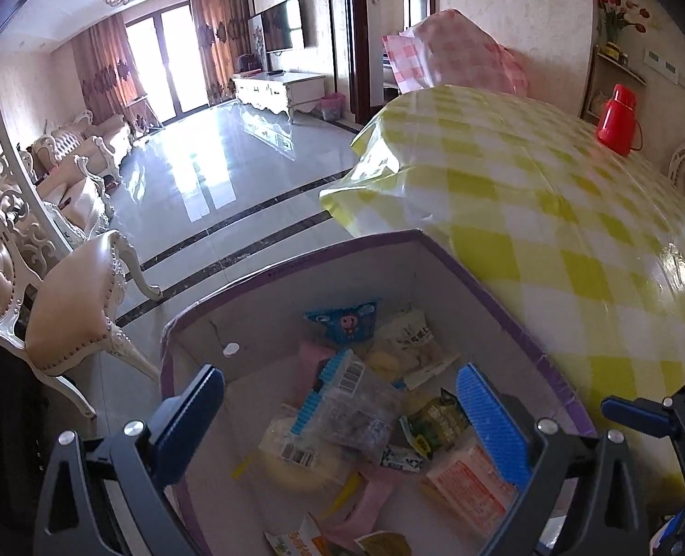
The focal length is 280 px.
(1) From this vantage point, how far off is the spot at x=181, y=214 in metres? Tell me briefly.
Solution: Approximately 1.694 metres.
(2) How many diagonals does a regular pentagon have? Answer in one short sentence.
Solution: A regular pentagon has five diagonals.
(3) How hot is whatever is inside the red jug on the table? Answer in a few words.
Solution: Can't tell from a photo.
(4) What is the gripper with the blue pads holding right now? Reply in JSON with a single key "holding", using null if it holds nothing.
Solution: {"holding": null}
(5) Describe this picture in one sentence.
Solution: A pale bin with purple edges holds assorted packets beside a table with a yellow and white checked cover, in a room with a shiny tiled floor and ornate chairs.
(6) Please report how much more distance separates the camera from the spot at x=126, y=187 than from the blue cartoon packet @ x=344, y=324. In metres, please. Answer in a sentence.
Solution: Depth difference is 1.911 metres.
